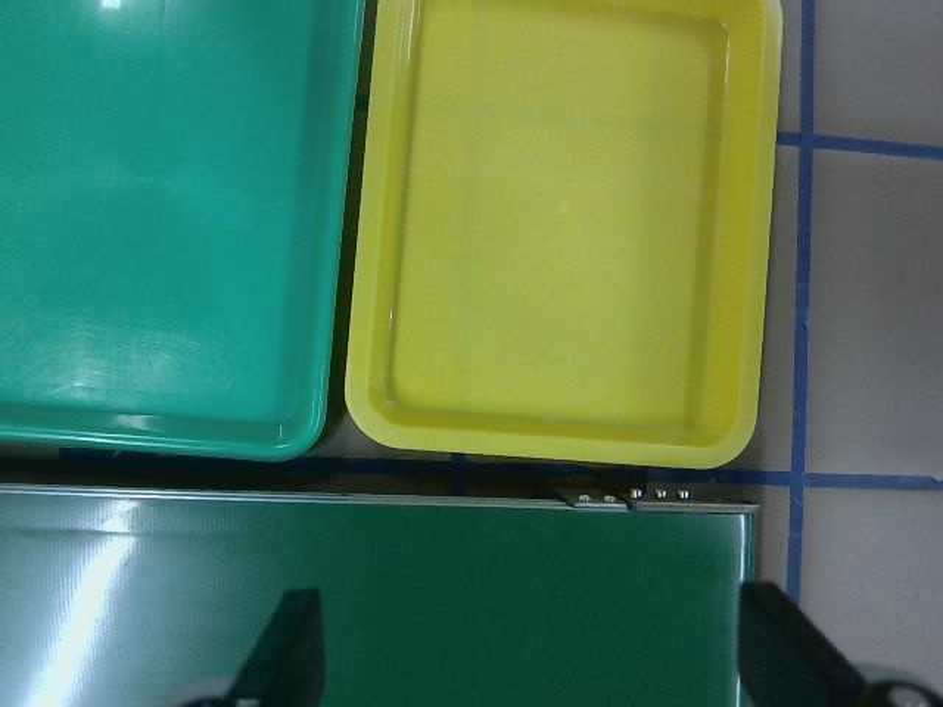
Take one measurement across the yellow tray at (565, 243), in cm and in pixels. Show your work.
Actual size ≈ 26.1 cm
Edge pixels: (361, 209), (767, 236)
Size in pixels = √((767 - 361)² + (236 - 209)²) = 407 px
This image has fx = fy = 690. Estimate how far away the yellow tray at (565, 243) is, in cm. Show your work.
Depth = focal length · actual size / size in pixels = 690 · 26.1 / 407 = 44.2 cm
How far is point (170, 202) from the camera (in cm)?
43.1
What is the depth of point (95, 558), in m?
0.364
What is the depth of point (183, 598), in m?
0.368
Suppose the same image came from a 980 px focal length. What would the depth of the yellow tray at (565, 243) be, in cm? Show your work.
Depth = focal length · actual size / size in pixels = 980 · 26.1 / 407 = 62.8 cm
